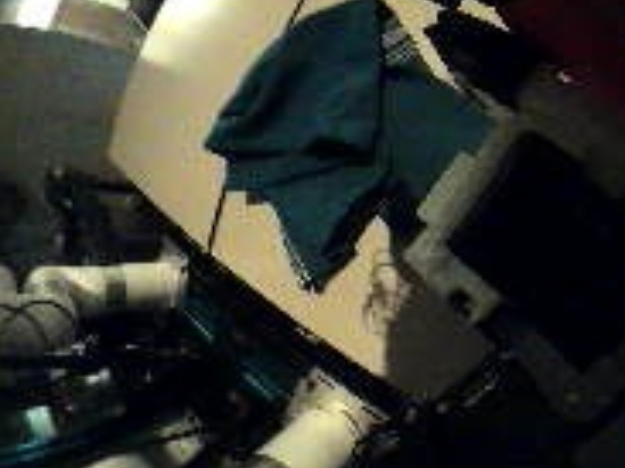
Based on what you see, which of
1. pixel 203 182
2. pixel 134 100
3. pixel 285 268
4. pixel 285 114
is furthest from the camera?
pixel 134 100

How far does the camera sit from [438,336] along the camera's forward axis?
8.63 inches

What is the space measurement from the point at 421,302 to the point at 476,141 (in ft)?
0.510

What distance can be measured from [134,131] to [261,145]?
663 millimetres

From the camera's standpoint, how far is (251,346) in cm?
43.3

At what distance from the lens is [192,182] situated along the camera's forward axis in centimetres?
45.1

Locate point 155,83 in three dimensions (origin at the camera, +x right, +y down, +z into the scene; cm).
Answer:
(-45.9, -43.0, 62.3)

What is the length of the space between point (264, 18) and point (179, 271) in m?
0.523

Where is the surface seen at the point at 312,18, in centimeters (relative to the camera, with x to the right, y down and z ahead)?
(-0.6, -23.0, 22.9)

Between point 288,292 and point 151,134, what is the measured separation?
0.574m

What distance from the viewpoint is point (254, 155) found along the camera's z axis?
29.9cm

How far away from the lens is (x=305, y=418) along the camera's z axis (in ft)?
1.035

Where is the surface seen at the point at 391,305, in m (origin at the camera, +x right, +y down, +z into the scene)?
(0.079, 0.073, 0.249)

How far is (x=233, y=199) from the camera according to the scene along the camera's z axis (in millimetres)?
387

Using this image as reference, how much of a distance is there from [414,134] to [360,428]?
1.232 ft

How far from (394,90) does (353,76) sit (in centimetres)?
4.1

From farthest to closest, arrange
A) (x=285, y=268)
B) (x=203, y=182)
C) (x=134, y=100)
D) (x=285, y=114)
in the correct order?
(x=134, y=100) → (x=203, y=182) → (x=285, y=268) → (x=285, y=114)

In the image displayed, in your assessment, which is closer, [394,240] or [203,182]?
[394,240]

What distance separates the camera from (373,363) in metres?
0.257

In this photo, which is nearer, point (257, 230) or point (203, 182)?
point (257, 230)

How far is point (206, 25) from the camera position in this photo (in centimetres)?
48.7

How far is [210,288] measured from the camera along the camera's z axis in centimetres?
49.9

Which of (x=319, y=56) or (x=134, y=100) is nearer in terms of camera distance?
(x=319, y=56)
